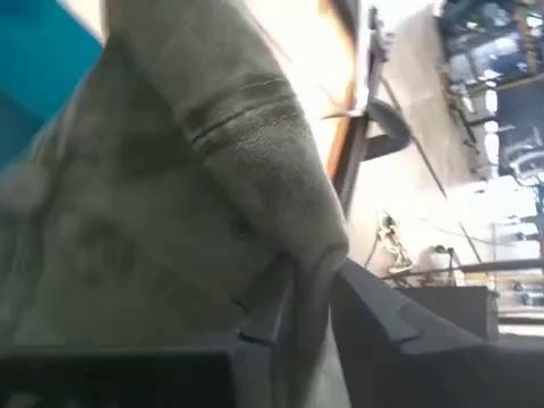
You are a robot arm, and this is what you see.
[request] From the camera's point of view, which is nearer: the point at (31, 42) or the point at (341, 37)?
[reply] Pretty sure it's the point at (31, 42).
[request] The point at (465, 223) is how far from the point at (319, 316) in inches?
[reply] My estimate is 157.1in.
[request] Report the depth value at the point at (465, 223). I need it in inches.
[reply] Depth: 141.6in.
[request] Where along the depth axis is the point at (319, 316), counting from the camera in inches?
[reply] It's 3.9in away.
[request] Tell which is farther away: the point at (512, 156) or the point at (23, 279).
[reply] Farther: the point at (512, 156)
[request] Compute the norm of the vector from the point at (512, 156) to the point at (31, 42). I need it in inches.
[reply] Somewhere around 175.8in.
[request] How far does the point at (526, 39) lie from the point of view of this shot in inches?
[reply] Around 131.8in.
